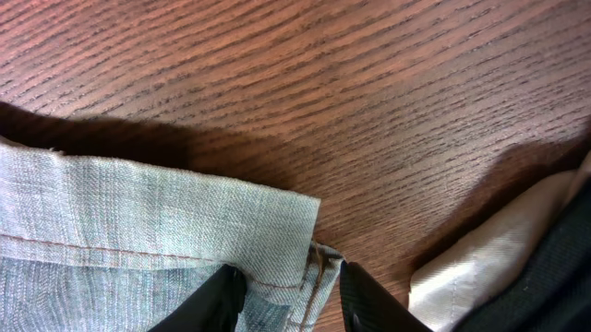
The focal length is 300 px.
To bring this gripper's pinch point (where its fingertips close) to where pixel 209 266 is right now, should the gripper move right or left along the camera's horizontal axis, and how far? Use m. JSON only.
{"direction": "left", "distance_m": 0.029}

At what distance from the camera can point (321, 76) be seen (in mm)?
90

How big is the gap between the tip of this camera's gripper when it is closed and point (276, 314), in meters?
0.026

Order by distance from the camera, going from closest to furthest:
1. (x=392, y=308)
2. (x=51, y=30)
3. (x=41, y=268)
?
1. (x=392, y=308)
2. (x=51, y=30)
3. (x=41, y=268)

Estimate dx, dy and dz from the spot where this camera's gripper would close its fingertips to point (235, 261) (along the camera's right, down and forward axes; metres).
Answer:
(-0.019, -0.002, 0.006)

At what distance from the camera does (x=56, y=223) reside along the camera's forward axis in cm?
9.6

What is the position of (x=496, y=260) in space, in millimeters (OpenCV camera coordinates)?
(67, 32, 98)

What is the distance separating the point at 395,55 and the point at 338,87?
0.063ft

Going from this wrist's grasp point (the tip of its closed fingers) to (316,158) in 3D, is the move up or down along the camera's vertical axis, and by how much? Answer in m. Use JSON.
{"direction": "up", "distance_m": 0.037}

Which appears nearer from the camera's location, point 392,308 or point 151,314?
point 392,308

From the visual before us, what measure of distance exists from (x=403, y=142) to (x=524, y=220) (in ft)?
0.153

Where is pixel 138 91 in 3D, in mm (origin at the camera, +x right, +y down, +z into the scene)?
(-46, -22, 89)

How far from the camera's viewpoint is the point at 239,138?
95mm

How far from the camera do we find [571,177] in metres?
0.096

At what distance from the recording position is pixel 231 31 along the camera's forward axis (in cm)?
8.5

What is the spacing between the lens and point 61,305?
108 millimetres

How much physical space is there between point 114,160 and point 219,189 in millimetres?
32

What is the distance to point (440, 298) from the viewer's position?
0.352 ft

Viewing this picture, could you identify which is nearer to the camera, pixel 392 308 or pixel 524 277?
pixel 392 308

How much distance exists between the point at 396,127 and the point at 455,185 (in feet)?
0.101

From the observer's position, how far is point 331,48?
8.7 centimetres

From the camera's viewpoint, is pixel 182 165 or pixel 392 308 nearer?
pixel 392 308

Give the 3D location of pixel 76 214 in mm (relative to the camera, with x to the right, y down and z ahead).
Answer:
(-69, 16, 94)

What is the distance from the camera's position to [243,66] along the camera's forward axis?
0.288 feet

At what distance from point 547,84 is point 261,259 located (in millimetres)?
107

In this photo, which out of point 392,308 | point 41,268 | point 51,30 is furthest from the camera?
point 41,268

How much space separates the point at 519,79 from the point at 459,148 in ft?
0.088
